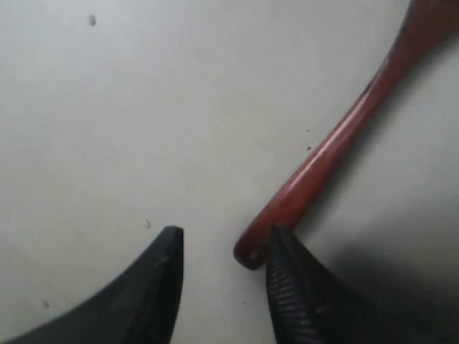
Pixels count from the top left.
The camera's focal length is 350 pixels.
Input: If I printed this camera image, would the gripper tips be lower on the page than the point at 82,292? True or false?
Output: False.
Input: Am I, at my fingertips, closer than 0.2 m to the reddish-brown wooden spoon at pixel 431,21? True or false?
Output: True.
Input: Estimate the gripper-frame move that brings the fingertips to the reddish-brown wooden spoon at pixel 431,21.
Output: Right: 0.070 m, up: 0.073 m and forward: 0.028 m.
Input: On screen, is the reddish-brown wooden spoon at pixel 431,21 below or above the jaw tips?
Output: Above.
